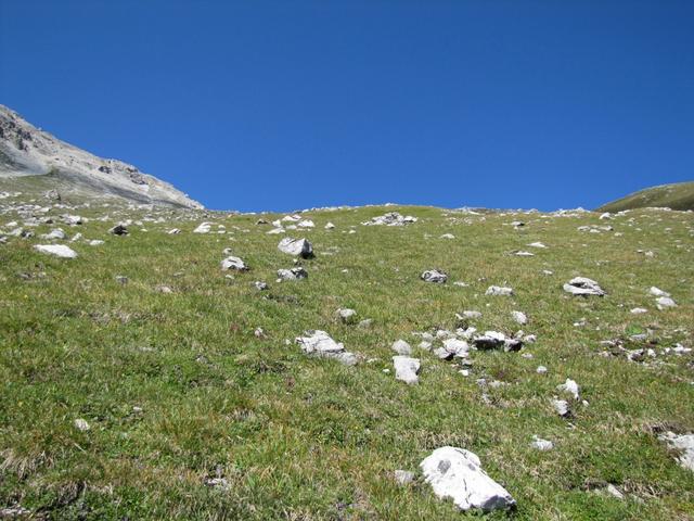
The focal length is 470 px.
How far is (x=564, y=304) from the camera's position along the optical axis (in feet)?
57.7

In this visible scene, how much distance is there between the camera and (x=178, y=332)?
11.6 meters

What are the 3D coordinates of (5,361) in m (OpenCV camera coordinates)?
(-6.28, 1.87, 8.73)

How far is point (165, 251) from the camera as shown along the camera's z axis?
2267 centimetres

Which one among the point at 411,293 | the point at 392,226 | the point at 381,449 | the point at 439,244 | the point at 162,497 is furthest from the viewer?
the point at 392,226

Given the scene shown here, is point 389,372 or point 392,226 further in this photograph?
point 392,226

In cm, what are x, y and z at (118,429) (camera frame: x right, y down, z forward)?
(-360, 266, 749)

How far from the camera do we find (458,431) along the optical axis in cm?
877

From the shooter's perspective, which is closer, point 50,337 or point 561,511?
point 561,511

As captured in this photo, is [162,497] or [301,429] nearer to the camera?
[162,497]

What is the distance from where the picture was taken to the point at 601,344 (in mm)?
13914

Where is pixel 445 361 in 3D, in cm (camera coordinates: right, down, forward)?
(255, 263, 1232)

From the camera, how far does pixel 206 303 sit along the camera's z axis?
551 inches

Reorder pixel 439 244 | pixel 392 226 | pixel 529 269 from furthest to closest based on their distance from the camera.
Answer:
pixel 392 226 → pixel 439 244 → pixel 529 269

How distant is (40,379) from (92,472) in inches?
127

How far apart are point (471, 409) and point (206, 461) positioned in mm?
5302

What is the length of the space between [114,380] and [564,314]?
1420 centimetres

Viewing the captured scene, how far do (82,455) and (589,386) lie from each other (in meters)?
10.2

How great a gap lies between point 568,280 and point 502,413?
13.6 m

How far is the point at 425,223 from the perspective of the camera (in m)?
45.8

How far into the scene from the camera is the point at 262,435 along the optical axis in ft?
26.0

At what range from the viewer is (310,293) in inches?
679

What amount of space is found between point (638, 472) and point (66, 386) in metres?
9.80
